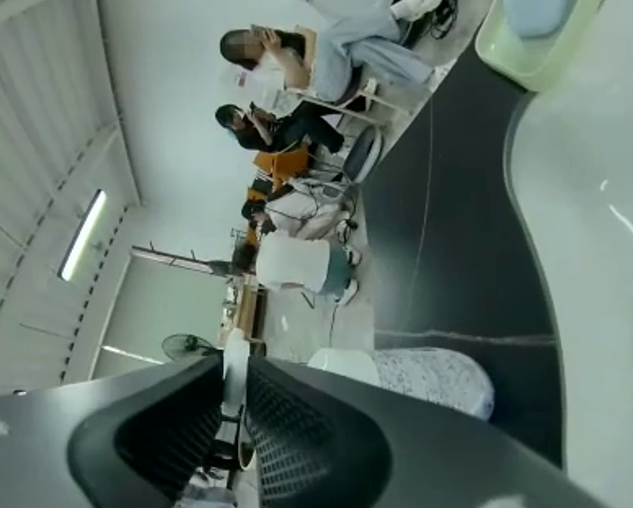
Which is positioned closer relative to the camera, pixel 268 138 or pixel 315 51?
pixel 315 51

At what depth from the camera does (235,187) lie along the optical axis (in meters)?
3.614

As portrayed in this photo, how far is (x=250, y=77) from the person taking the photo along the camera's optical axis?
1.950 m

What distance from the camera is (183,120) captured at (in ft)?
8.182

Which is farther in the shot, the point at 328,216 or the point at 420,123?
the point at 328,216

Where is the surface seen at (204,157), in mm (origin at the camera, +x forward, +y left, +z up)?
(3059, 1508, 1368)

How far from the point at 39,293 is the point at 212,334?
2677mm

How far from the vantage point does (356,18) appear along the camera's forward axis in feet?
2.970

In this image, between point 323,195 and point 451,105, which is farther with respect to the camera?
point 323,195

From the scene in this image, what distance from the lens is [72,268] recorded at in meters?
1.725

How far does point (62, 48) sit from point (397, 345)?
3.014m

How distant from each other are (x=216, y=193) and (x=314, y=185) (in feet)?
8.517

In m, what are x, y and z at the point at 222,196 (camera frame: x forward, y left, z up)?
(3.801, 1.514, 0.951)

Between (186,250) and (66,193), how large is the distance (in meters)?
2.361

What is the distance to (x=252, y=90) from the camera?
2.051 metres

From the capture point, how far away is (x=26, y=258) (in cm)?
125.3

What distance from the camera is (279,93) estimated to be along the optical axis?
6.771 feet
